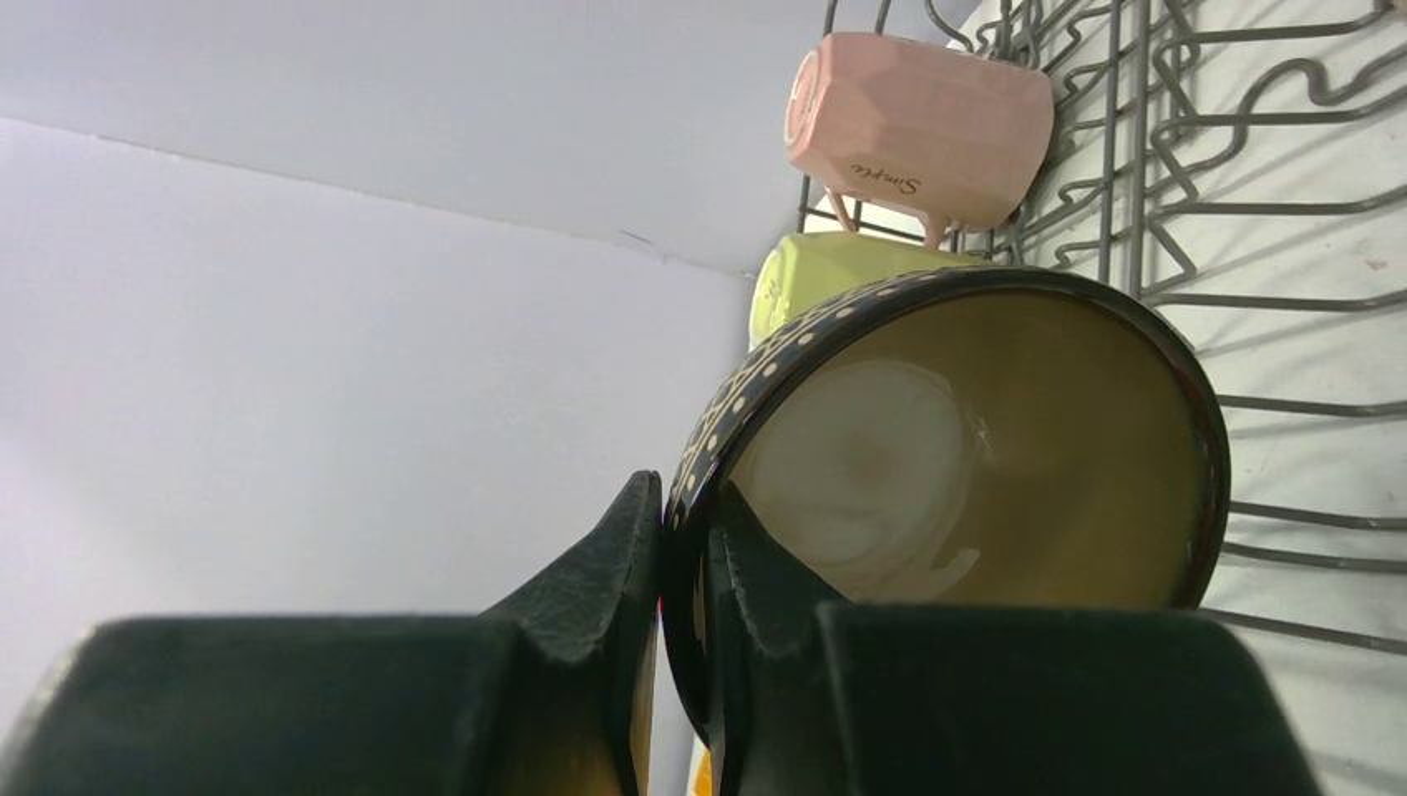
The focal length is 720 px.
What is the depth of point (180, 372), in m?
0.773
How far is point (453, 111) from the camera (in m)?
0.695
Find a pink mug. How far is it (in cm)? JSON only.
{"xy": [921, 120], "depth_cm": 33.1}
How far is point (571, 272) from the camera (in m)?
0.887
